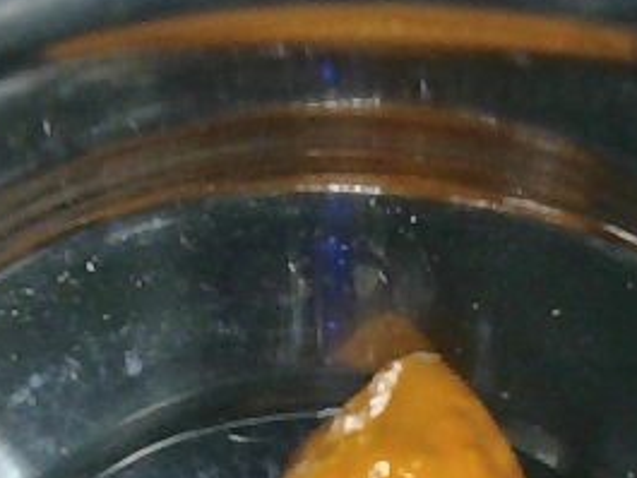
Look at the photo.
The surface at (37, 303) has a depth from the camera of 6 inches.
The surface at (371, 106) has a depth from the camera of 6 inches.
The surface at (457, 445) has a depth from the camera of 5 inches.
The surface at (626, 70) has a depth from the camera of 5 inches.
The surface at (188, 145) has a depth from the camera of 6 inches.
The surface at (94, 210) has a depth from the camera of 6 inches.
